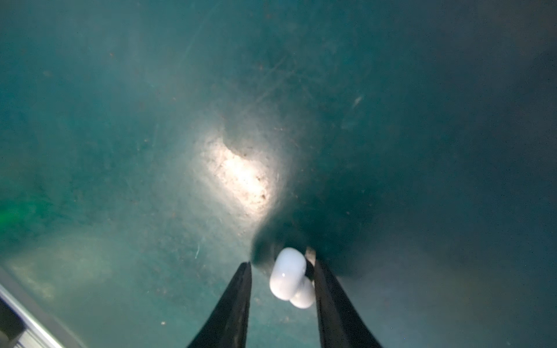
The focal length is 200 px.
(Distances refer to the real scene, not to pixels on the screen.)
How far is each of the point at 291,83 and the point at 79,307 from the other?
207 millimetres

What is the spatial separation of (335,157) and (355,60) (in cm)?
3.5

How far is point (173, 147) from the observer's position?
9.6 centimetres

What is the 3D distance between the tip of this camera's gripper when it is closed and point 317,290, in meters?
0.019

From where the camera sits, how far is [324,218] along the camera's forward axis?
0.089 metres

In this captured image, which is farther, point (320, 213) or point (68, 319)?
point (68, 319)

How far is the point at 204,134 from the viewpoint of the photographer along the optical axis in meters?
0.091

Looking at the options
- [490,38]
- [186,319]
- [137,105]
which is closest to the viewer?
[490,38]

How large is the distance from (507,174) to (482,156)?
0.011m

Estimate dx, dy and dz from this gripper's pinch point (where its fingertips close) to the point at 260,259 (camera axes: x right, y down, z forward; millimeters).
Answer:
(-9, -2, 7)

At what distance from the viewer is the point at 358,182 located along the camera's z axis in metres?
0.083

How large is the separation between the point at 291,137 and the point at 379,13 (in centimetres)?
5.1

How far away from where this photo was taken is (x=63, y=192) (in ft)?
0.386

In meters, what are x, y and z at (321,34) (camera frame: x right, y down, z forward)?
(0.015, -0.043, 0.073)

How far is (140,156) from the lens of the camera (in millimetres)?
101

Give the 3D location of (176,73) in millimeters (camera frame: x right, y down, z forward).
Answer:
(-46, -36, 87)

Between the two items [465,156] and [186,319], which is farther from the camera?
[186,319]

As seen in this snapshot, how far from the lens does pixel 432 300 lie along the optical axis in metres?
0.089

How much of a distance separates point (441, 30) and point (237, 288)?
112 millimetres

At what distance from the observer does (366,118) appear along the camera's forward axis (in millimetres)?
77

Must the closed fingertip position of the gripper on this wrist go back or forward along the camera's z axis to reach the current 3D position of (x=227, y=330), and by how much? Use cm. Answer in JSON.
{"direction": "back", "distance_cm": 3.5}

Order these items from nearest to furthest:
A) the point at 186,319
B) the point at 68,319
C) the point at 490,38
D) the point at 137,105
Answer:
1. the point at 490,38
2. the point at 137,105
3. the point at 186,319
4. the point at 68,319

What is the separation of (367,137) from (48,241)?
206mm

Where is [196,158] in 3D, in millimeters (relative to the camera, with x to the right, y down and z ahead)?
(-41, 0, 95)

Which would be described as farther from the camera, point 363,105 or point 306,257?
point 306,257

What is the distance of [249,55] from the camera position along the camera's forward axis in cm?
8.0

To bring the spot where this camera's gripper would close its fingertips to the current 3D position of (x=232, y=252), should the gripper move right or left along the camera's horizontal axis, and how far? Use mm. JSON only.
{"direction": "left", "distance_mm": 24}
